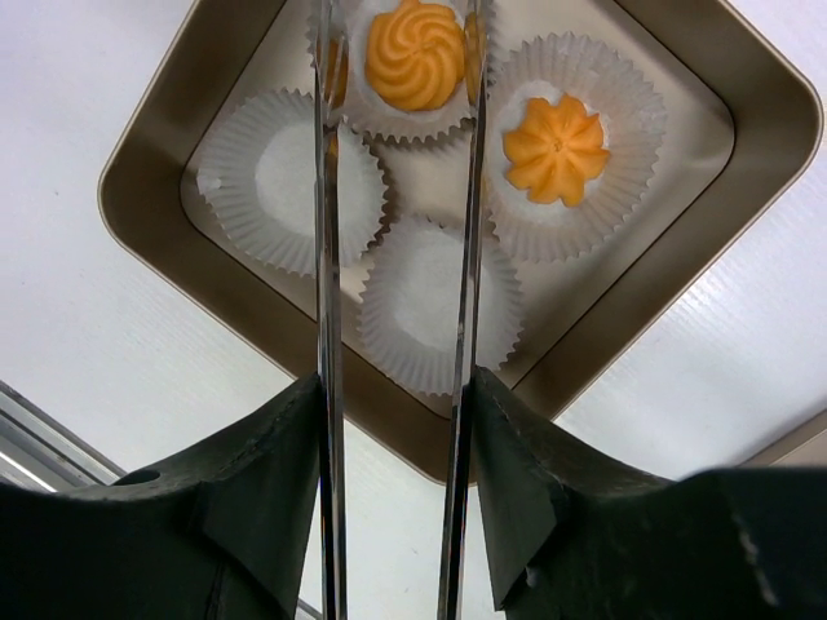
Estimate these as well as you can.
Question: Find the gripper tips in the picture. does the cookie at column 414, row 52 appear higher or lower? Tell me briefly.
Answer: In the picture, the cookie at column 414, row 52 appears higher than the gripper tips.

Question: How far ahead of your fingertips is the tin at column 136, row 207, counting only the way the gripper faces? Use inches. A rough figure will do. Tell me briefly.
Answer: The tin at column 136, row 207: 3 inches.

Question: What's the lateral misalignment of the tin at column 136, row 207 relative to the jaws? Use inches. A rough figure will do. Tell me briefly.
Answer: For the tin at column 136, row 207: 4 inches left.

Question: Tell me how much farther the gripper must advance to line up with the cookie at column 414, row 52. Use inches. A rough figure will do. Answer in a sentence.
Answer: That'd be 5 inches.

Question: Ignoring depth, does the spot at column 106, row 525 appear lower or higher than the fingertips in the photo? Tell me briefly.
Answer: The spot at column 106, row 525 is lower in the photo.

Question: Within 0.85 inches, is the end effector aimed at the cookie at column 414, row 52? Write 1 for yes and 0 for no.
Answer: 0

